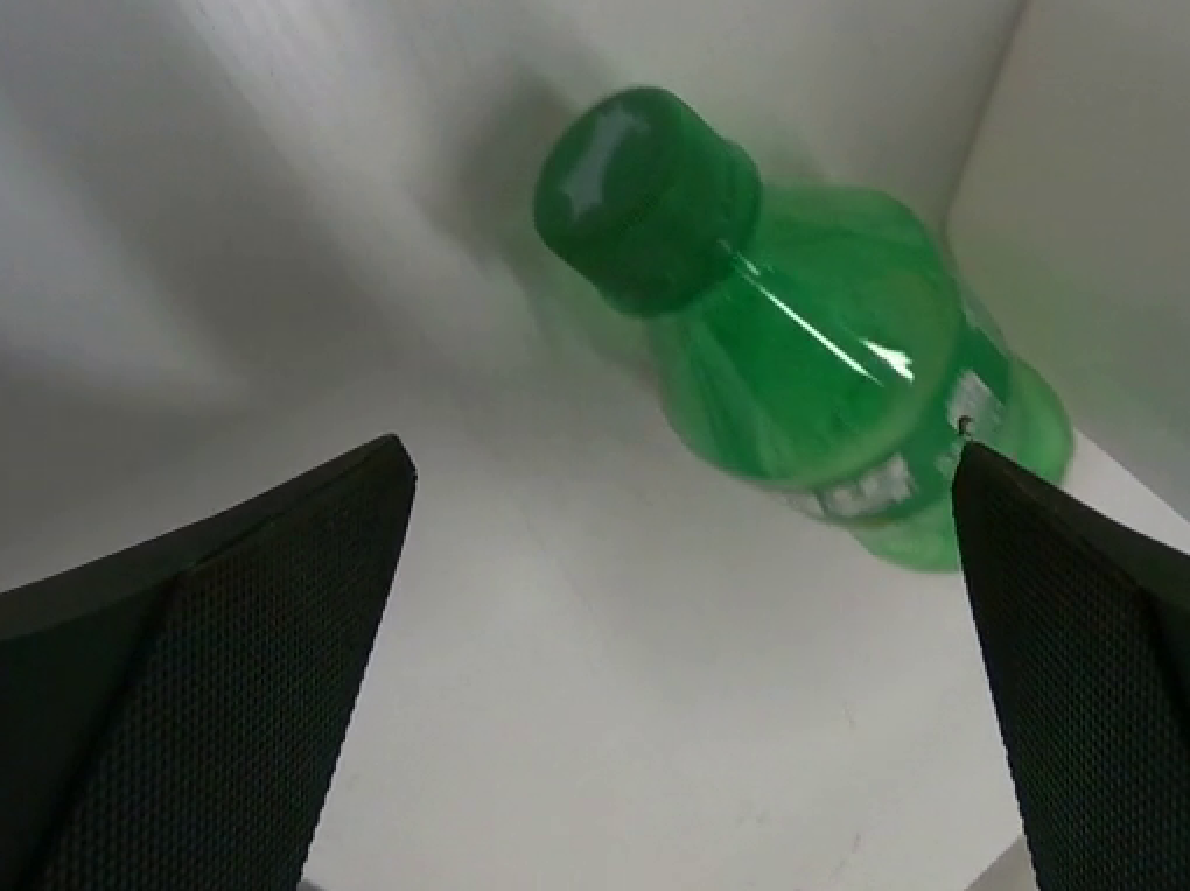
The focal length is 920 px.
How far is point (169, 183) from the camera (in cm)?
12.8
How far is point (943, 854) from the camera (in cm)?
54.8
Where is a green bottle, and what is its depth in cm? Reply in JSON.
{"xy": [829, 365], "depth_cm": 15.2}
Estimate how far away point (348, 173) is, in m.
0.142
